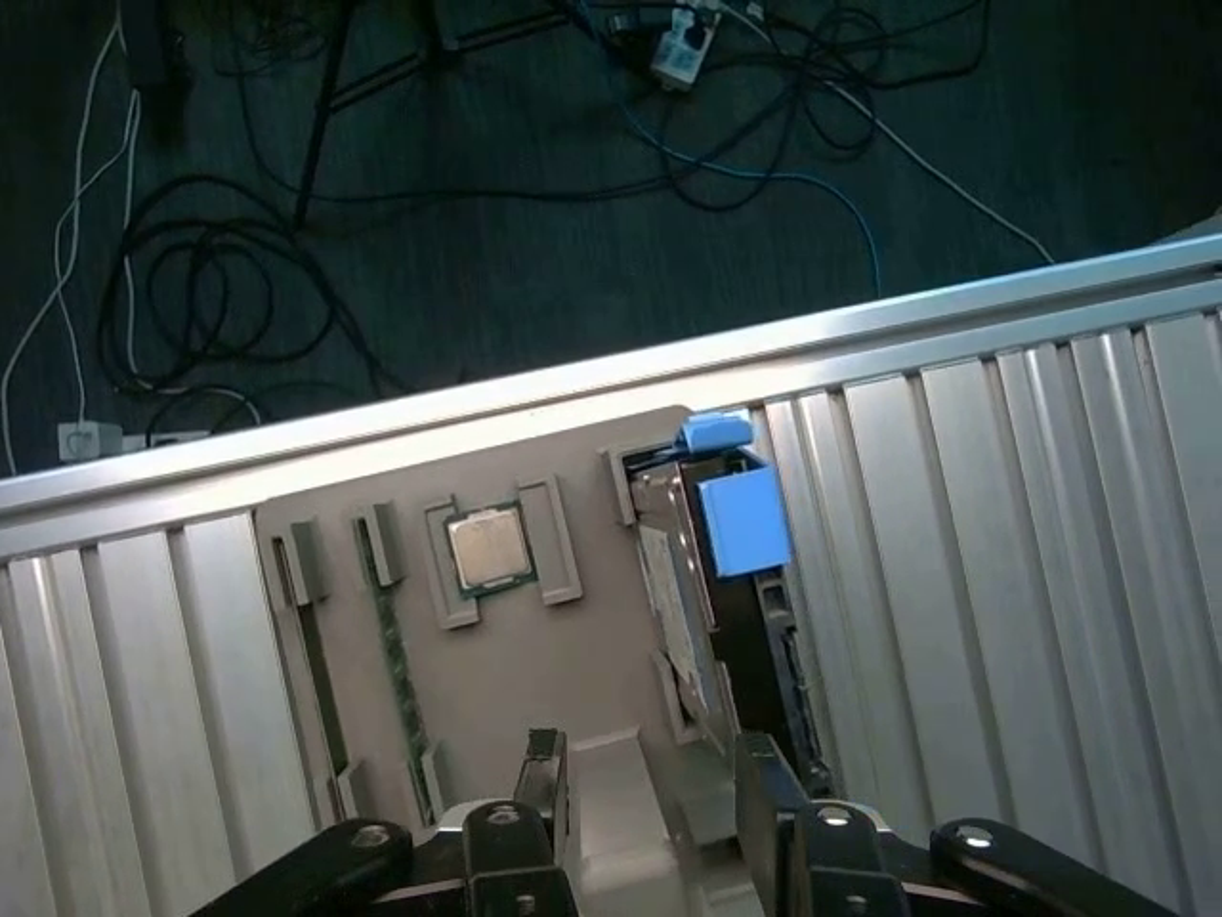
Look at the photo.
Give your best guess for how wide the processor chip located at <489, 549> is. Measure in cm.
I'd put it at 3.2 cm.
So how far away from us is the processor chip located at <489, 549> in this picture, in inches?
Around 13.4 in.
